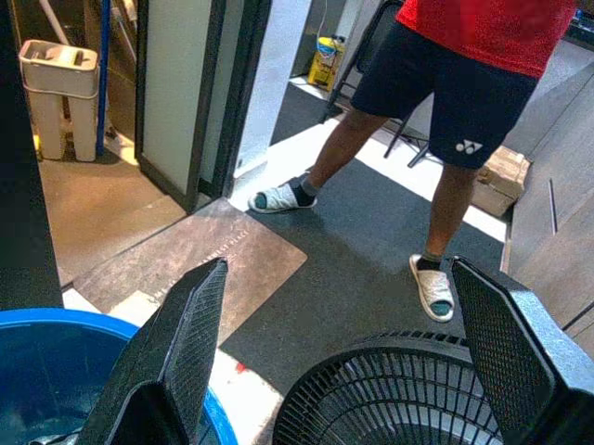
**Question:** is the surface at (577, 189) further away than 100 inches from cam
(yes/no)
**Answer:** No

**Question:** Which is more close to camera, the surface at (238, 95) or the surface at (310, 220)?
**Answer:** surface at (238, 95)

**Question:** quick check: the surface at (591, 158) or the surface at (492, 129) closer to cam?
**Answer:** surface at (492, 129)

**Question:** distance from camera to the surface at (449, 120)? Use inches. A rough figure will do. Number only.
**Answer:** 37

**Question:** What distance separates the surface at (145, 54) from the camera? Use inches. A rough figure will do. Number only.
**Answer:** 42

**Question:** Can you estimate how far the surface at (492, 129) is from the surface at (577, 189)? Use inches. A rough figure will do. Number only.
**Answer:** 21

